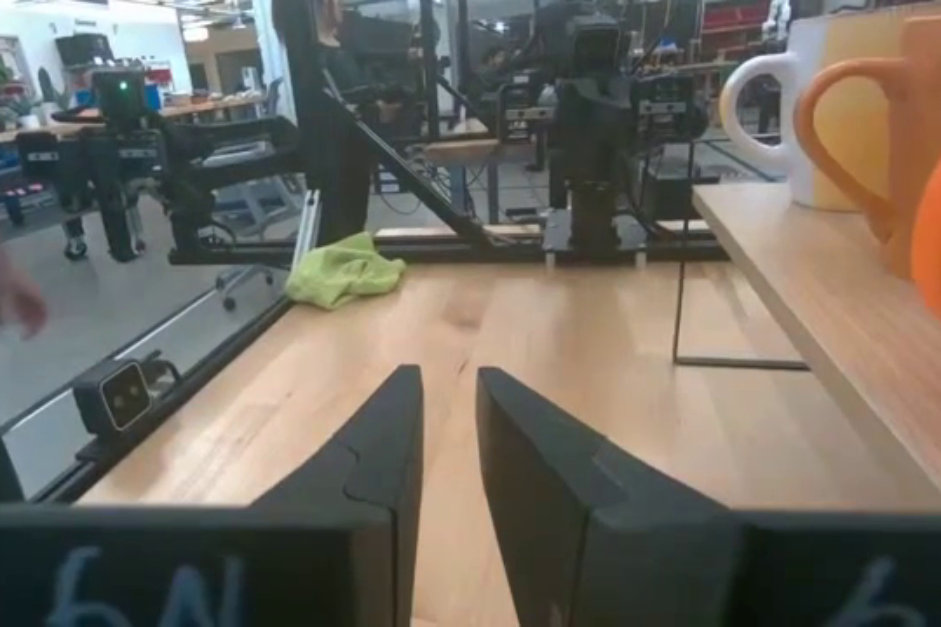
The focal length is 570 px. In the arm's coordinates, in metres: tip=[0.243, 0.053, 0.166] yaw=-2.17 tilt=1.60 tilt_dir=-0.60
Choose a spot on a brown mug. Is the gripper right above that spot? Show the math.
Brown mug: at (912, 77)
Going straight down, the gripper lands: below the picture
Gap right in the picture: about 0.185 m
Gap up in the picture: about 0.128 m
Picture right, in the arm's axes = (cos(yaw), sin(yaw)) = (cos(-2.17), sin(-2.17)) = (-0.564, -0.826)
Picture up, in the arm's axes = (-sin(yaw), cos(yaw)) = (0.826, -0.564)
Move = gap right * picture right + gap up * picture up = 0.185 * (-0.564, -0.826) + 0.128 * (0.826, -0.564) = (0.001, -0.225) m
Goal = tip + move = (0.243, 0.053) + (0.001, -0.225) = (0.244, -0.172) m
Distance to move = sqrt(0.001^2 + (-0.225)^2) = 0.225 m
Lined up (within 0.02 m)? 0.225 >= 0.02, so no
